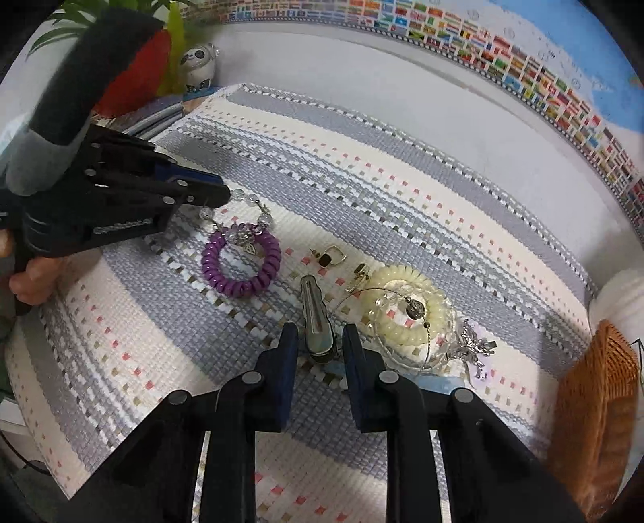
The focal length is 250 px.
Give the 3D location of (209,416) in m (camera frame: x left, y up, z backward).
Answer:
(0.036, -0.048, -0.063)

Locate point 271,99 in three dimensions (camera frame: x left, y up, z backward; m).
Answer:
(0.067, 0.226, -0.272)

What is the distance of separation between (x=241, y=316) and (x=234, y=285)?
19mm

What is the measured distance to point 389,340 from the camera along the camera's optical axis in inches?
5.42

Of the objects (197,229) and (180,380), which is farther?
(197,229)

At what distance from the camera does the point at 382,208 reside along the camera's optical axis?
19.6 centimetres

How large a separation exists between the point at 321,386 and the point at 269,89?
36.2 centimetres

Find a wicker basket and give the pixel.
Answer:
(595, 406)

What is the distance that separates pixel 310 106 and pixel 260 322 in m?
0.266

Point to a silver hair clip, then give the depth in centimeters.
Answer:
(316, 317), 12.9 centimeters

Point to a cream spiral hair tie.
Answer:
(410, 309)

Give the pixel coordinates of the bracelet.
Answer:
(250, 200)

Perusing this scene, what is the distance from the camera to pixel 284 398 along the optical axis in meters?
0.073

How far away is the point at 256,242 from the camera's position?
16.1 cm

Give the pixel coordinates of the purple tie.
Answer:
(241, 262)

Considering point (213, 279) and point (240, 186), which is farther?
point (240, 186)

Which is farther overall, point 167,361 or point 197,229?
point 197,229

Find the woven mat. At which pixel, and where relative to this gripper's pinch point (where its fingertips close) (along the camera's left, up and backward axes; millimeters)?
[402,193], offset (-72, 104, -78)

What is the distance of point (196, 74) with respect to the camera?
0.918 ft

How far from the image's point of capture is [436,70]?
180 millimetres

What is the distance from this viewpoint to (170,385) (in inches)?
4.20

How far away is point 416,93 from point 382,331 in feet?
0.839

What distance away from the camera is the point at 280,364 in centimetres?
8.6
